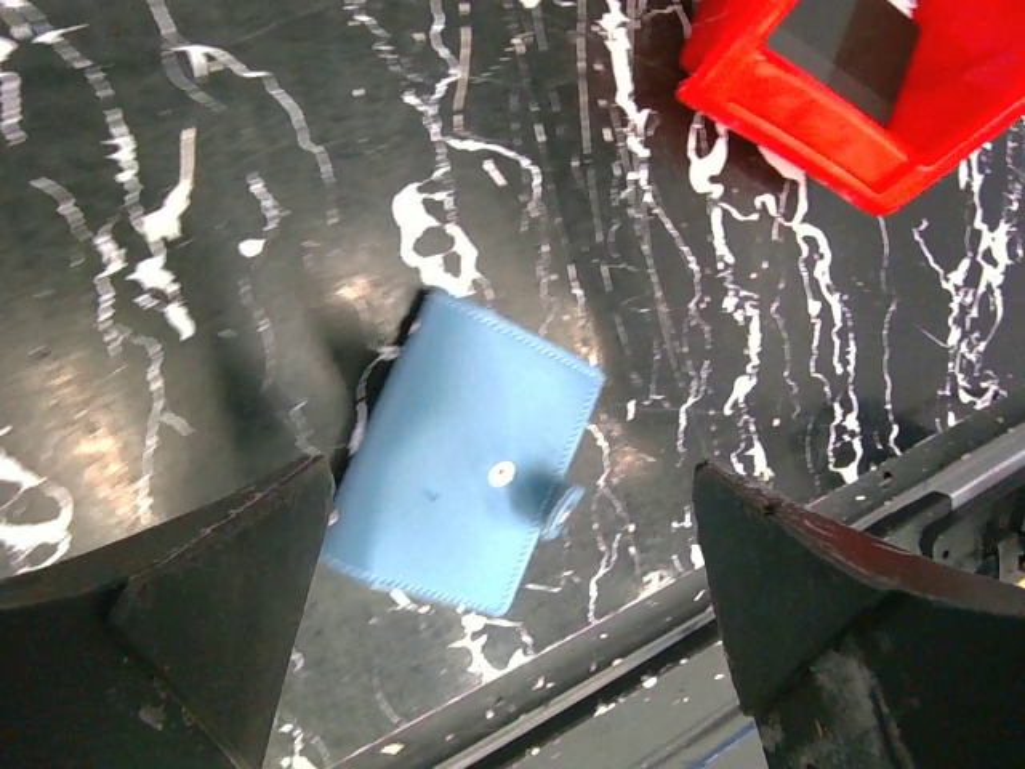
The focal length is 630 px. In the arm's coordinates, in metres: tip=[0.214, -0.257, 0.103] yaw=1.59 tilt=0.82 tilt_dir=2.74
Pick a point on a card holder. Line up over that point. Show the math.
Card holder: pixel (454, 487)
Spot straight below the gripper: (420, 417)
Gap right in the picture: about 0.012 m
Gap up in the picture: about -0.026 m
Picture right, in the arm's axes = (cos(yaw), sin(yaw)) = (cos(1.59), sin(1.59)) = (-0.019, 1.000)
Picture up, in the arm's axes = (-sin(yaw), cos(yaw)) = (-1.000, -0.019)
Move = gap right * picture right + gap up * picture up = 0.012 * (-0.019, 1.000) + (-0.026) * (-1.000, -0.019) = (0.026, 0.012) m
Goal = tip + move = (0.214, -0.257) + (0.026, 0.012) = (0.240, -0.245) m
Length of the move = sqrt(0.026^2 + 0.012^2) = 0.029 m
Lined up before the move (within 0.02 m)? 0.029 >= 0.02, so no
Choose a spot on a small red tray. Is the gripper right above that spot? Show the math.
Small red tray: pixel (963, 95)
Spot straight below the gripper: (420, 417)
Gap right in the picture: about 0.214 m
Gap up in the picture: about 0.127 m
Picture right, in the arm's axes = (cos(yaw), sin(yaw)) = (cos(1.59), sin(1.59)) = (-0.019, 1.000)
Picture up, in the arm's axes = (-sin(yaw), cos(yaw)) = (-1.000, -0.019)
Move = gap right * picture right + gap up * picture up = 0.214 * (-0.019, 1.000) + 0.127 * (-1.000, -0.019) = (-0.131, 0.212) m
Goal = tip + move = (0.214, -0.257) + (-0.131, 0.212) = (0.083, -0.045) m
Length of the move = sqrt((-0.131)^2 + 0.212^2) = 0.249 m
Lined up (within 0.02 m)? 0.249 >= 0.02, so no
